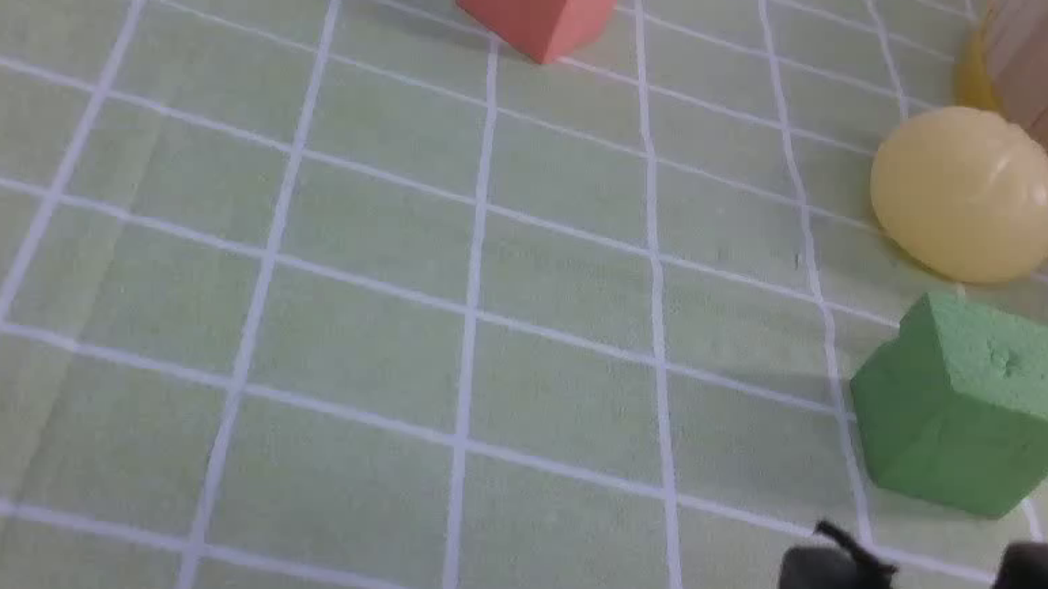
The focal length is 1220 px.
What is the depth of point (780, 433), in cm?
28.6
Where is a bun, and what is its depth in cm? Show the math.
Pixel: (967, 195)
Endpoints: (890, 133), (1046, 258)
Apparent size = √((1046 - 890)² + (258 - 133)²) = 200 px
True size ≈ 5.5 cm
Depth = focal length · true size / apparent size = 1220 · 5.5 / 200 = 33.5 cm
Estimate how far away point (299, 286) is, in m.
0.268
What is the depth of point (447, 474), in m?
0.246
